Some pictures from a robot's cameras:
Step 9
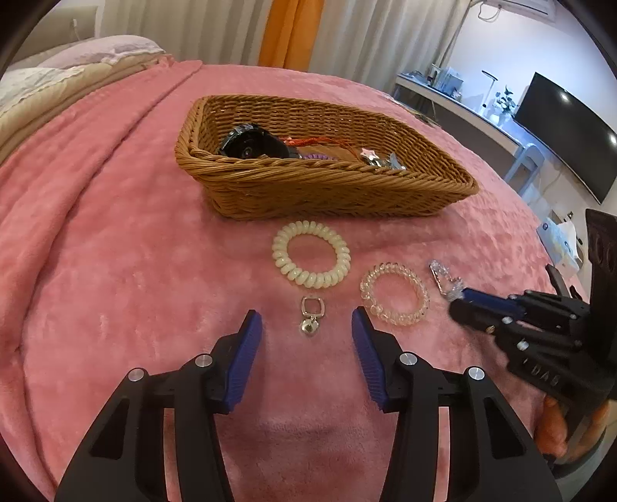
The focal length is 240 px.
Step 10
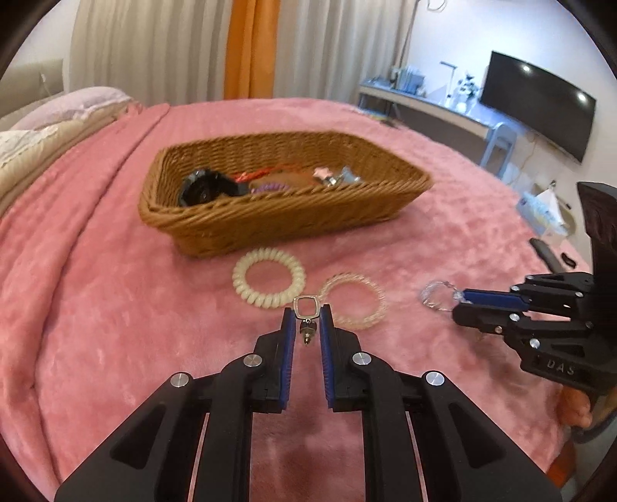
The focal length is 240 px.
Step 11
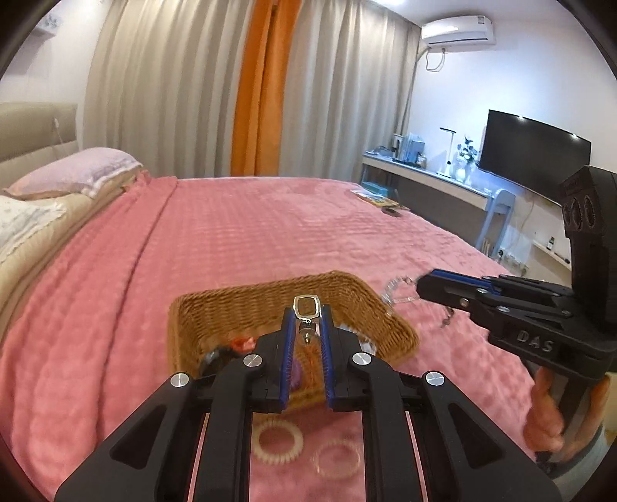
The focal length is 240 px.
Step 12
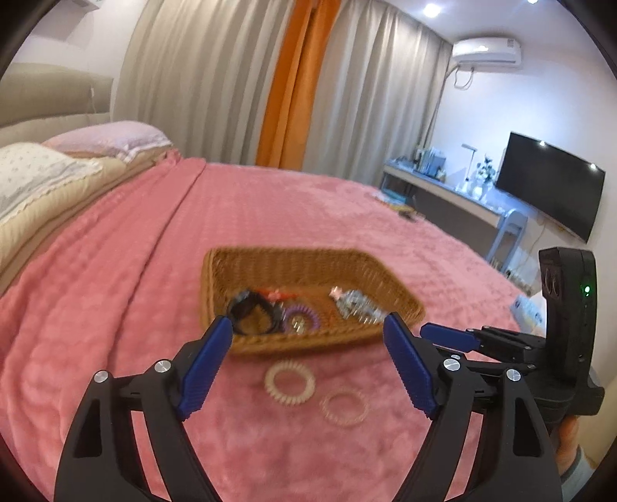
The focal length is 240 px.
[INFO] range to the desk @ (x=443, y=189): 153.2 centimeters
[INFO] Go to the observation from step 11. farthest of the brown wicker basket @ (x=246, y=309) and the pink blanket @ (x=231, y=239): the pink blanket
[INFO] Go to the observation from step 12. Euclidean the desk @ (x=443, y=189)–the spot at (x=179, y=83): 225.1 centimeters
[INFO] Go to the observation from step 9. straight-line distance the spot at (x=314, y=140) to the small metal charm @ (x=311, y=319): 22.7 centimeters
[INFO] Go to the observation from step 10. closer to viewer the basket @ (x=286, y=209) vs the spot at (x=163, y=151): the basket @ (x=286, y=209)
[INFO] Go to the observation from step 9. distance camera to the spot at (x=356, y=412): 10.1 centimeters
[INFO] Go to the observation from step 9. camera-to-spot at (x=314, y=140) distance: 27.2 centimeters
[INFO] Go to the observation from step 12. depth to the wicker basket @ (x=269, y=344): 20.7 centimeters
